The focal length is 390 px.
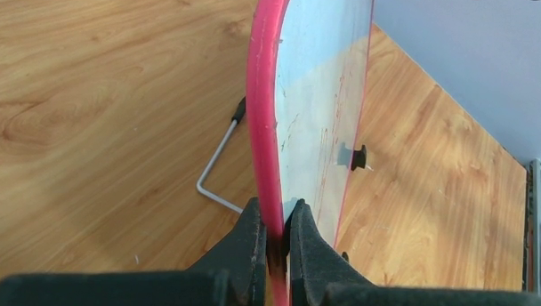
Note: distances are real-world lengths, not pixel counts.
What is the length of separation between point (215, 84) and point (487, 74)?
648mm

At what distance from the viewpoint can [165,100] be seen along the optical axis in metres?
0.394

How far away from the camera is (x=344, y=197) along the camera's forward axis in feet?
1.429

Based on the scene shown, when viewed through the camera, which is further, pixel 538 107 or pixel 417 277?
pixel 538 107

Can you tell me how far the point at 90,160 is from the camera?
0.320 meters

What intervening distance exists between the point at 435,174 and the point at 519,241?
0.608ft

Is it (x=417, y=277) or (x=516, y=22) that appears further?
(x=516, y=22)

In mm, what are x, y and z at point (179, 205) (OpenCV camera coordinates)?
(-80, 46, 339)

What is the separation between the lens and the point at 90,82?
361 millimetres

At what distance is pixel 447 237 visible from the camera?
515 millimetres

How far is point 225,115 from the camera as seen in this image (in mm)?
426

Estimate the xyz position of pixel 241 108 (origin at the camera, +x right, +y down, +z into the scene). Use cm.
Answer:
(-3.3, -5.0, 44.0)

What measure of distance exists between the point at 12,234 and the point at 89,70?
0.554ft

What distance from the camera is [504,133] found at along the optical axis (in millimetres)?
855

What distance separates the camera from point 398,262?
440mm

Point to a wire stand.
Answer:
[215, 155]

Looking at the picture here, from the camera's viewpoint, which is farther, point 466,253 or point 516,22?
point 516,22

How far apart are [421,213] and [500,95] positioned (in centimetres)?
47.2
